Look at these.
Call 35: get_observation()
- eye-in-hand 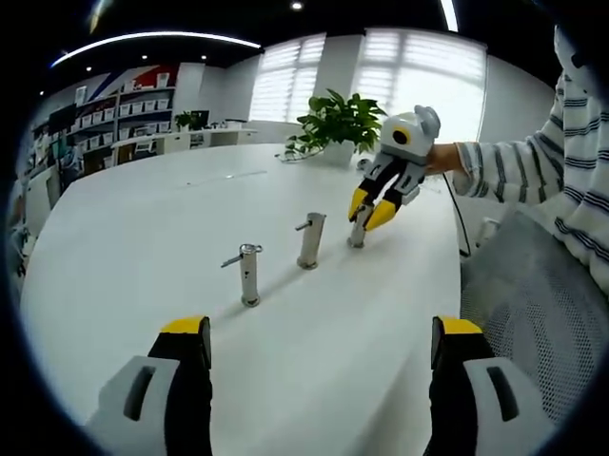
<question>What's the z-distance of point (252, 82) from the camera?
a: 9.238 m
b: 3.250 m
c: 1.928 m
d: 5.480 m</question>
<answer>b: 3.250 m</answer>
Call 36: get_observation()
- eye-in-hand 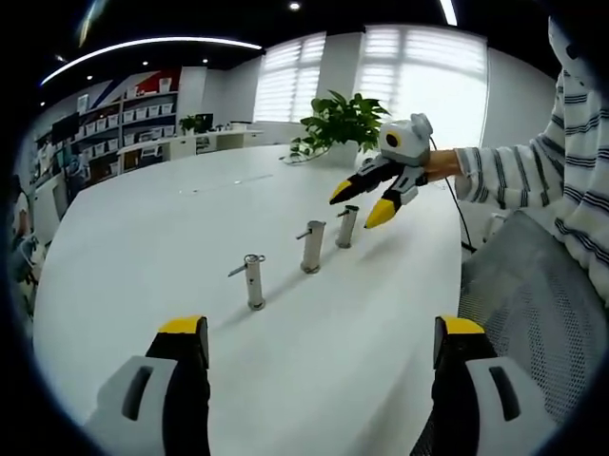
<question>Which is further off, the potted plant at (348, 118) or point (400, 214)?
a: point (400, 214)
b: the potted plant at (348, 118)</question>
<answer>b: the potted plant at (348, 118)</answer>
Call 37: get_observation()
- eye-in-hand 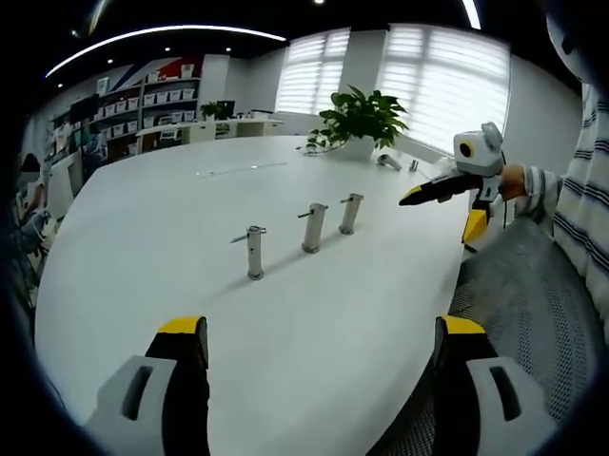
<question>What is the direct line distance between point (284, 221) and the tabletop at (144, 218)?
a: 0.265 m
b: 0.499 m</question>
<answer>a: 0.265 m</answer>
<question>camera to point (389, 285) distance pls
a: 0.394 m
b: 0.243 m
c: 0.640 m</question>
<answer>b: 0.243 m</answer>
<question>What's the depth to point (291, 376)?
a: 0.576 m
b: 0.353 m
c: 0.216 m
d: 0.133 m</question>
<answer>d: 0.133 m</answer>
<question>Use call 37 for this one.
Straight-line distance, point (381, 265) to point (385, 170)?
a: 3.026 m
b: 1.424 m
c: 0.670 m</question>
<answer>c: 0.670 m</answer>
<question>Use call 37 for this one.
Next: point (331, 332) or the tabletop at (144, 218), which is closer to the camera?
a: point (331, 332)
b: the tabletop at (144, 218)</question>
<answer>a: point (331, 332)</answer>
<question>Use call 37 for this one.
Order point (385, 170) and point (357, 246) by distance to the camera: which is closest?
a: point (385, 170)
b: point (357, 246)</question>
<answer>b: point (357, 246)</answer>
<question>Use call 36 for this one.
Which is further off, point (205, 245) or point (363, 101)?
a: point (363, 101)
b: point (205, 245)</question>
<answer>a: point (363, 101)</answer>
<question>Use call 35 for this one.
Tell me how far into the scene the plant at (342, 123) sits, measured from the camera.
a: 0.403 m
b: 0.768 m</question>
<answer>b: 0.768 m</answer>
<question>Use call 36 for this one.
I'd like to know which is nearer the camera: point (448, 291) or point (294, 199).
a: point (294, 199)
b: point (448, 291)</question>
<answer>b: point (448, 291)</answer>
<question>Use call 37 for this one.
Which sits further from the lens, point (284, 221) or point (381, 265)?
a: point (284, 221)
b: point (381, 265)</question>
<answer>a: point (284, 221)</answer>
